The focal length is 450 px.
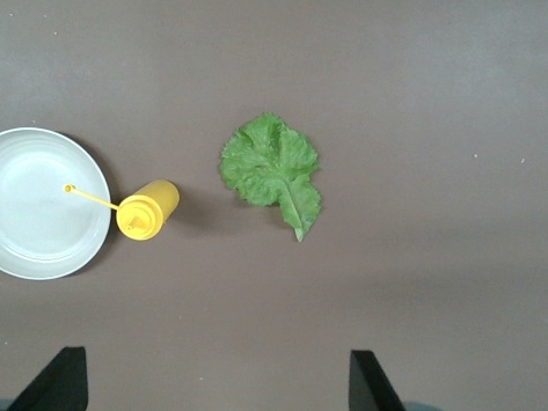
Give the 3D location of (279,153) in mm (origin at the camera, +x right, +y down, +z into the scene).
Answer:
(7, -67, 573)

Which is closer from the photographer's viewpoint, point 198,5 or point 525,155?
point 198,5

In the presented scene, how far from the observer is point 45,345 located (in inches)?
24.07

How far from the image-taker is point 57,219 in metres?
0.579

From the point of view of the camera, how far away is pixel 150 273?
60.3cm

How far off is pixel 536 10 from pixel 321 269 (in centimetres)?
43.1

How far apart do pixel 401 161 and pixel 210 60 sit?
28.1 centimetres

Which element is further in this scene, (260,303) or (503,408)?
(503,408)

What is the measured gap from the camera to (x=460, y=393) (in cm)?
65.8

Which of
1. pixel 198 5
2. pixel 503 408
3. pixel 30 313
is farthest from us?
pixel 503 408

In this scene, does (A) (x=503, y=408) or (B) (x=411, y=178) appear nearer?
(B) (x=411, y=178)

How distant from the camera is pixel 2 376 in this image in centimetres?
61.5

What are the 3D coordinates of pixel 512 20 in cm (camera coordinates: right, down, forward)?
(30.3, -23.6, 57.6)

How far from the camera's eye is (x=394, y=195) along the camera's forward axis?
1.985ft

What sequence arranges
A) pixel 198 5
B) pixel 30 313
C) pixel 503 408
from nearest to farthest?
1. pixel 198 5
2. pixel 30 313
3. pixel 503 408

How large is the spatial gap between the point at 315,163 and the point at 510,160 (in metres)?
0.260

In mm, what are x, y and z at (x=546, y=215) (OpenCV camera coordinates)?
(368, 14, 621)

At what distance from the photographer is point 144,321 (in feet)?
2.013

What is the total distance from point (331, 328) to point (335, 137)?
0.863 feet

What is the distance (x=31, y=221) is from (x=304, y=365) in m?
0.421

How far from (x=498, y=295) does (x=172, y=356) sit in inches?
18.21

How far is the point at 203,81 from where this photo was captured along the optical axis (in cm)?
56.6

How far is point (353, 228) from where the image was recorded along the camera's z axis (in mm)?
609
